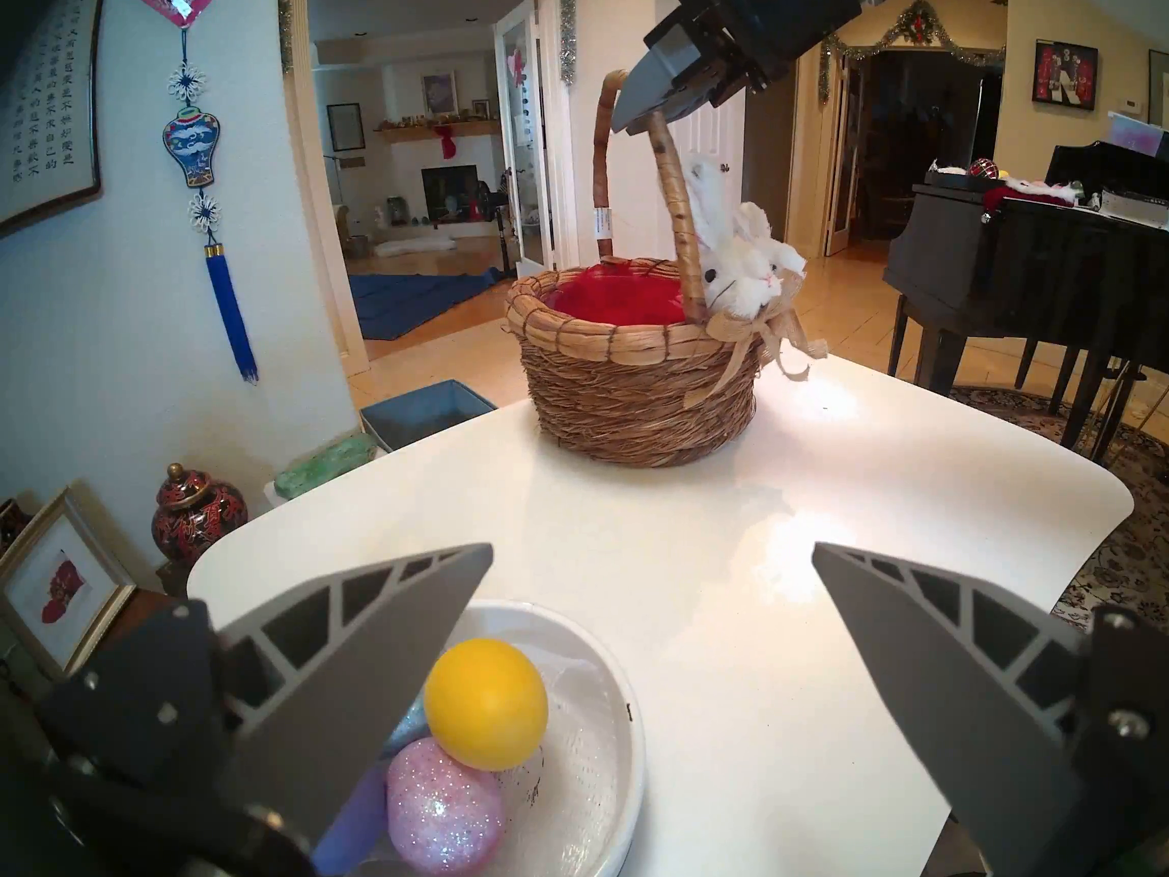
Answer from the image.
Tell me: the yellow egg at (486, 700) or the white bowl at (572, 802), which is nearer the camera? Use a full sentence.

Measured from the camera, the closer of the yellow egg at (486, 700) and the white bowl at (572, 802) is the yellow egg.

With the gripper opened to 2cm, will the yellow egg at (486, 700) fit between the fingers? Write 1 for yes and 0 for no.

0

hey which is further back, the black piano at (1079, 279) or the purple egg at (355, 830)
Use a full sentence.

From the camera's viewpoint, the farther of the black piano at (1079, 279) and the purple egg at (355, 830) is the black piano.

